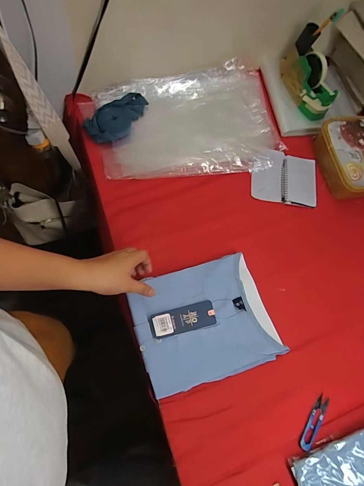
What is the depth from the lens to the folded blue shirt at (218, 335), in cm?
54.3
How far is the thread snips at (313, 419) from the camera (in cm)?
52.7
